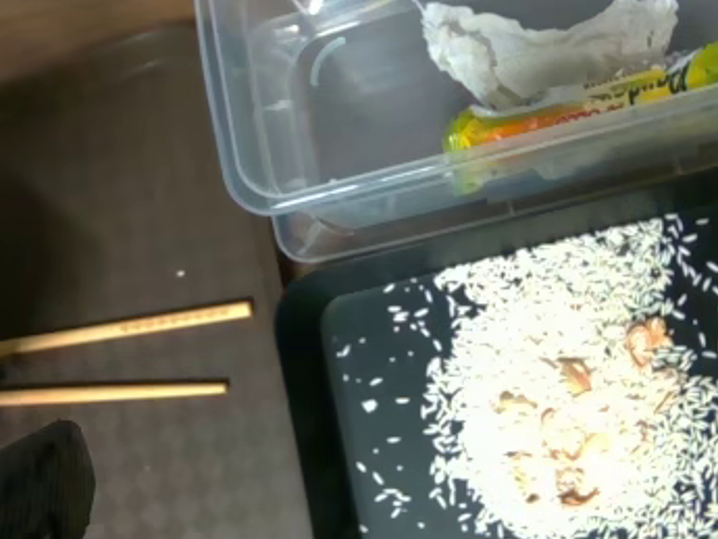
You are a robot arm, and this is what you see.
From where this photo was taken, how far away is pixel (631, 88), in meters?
0.302 meters.
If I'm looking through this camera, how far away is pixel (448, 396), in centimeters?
33.4 centimeters.
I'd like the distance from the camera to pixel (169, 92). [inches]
15.5 inches.
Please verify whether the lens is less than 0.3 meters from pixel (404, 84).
No.
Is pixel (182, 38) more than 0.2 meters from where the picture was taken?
Yes.
